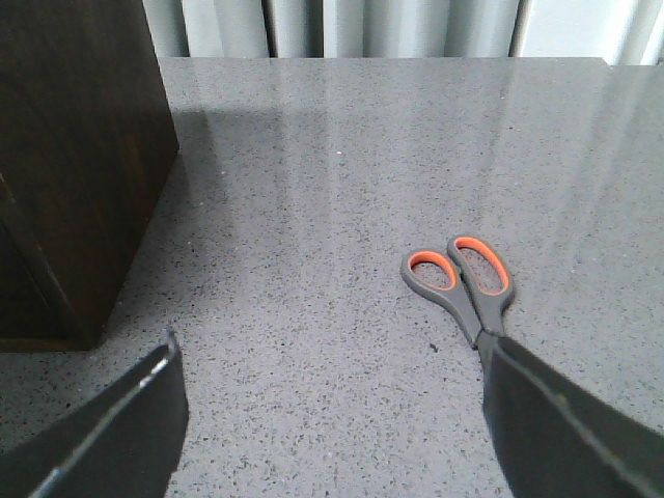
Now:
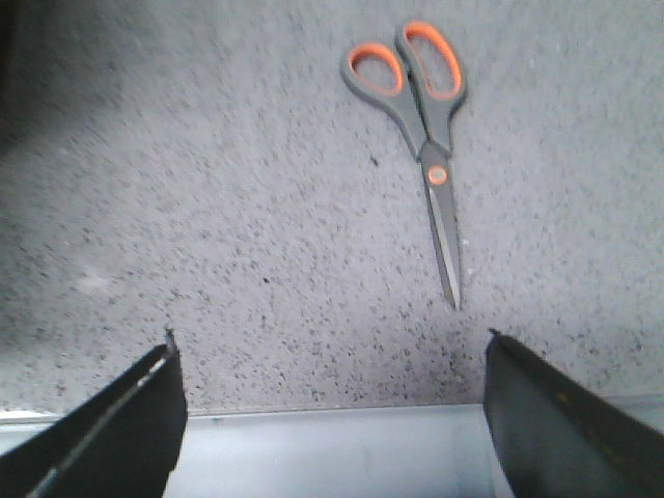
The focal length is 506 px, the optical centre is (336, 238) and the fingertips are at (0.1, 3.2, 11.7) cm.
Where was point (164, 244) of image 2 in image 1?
[238, 413]
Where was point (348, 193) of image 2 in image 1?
[409, 375]
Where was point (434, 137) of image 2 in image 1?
[488, 327]
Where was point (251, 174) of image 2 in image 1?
[321, 354]
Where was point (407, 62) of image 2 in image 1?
[459, 266]
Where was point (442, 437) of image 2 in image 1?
out of view
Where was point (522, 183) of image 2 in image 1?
[579, 374]
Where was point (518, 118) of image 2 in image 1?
[566, 316]
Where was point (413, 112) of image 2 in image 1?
[467, 305]
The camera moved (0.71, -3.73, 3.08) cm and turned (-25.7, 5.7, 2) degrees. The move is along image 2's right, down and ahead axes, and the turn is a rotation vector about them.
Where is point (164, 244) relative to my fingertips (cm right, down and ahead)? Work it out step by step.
In image 1: (238, 413)
Lens distortion: small
Without the rotation = (238, 413) rotated by (25.7, -5.7, -2) degrees = (192, 184)
Parallax in y = 184 - 244 = -60 px
Pixels from centre = 184 - 238 = -54 px
Depth = (focal length · move down - pixels from centre · move ahead) / parallax = (506 · (-3.73) - (-54) · 3.08) / (-60) = (-1887.38 - (-166.32)) / (-60) = -1721.06 / (-60) = 28.7 cm
Right of the camera = (x - centre x) · depth / focal length = (164 - 336) · 28.7 / 506 = -9.8 cm
Down from the camera = (y - centre y) · depth / focal length = (244 - 238) · 28.7 / 506 = 0.3 cm
From the fingertips = (right, down, depth) - fingertips = (-9.8, 0.3, 28.7) - (0.1, 3.2, 11.7) = (-9.9, -2.9, 17.0) cm
If I closed now, would that point be between the fingertips? no
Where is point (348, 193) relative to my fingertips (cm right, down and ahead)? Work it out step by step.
In image 1: (409, 375)
Lens distortion: small
Without the rotation = (409, 375) rotated by (25.7, -5.7, -2) degrees = (357, 142)
Parallax in y = 142 - 193 = -51 px
Pixels from centre = 142 - 238 = -96 px
Depth = (focal length · move down - pixels from centre · move ahead) / parallax = (506 · (-3.73) - (-96) · 3.08) / (-51) = (-1887.38 - (-295.68)) / (-51) = -1591.7 / (-51) = 31.2 cm
Right of the camera = (x - centre x) · depth / focal length = (348 - 336) · 31.2 / 506 = 0.7 cm
Down from the camera = (y - centre y) · depth / focal length = (193 - 238) · 31.2 / 506 = -2.8 cm
From the fingertips = (right, down, depth) - fingertips = (0.7, -2.8, 31.2) - (0.1, 3.2, 11.7) = (0.6, -6.0, 19.5) cm
If I closed now, would that point be between the fingertips? no
